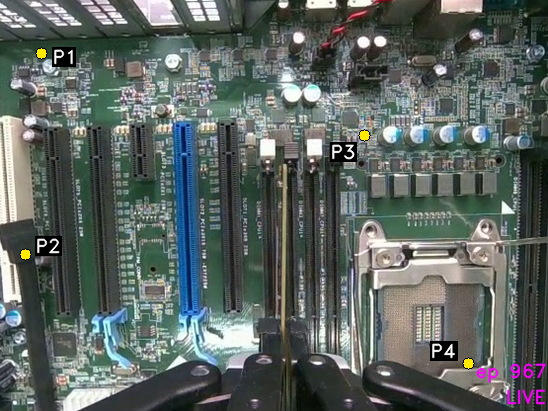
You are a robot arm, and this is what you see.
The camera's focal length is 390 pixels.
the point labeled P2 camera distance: 16.8 centimetres
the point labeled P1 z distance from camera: 18.2 centimetres
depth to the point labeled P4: 19.3 centimetres
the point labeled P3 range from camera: 18.7 centimetres
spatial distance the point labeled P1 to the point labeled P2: 9.6 centimetres
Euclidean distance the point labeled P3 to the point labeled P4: 12.3 centimetres
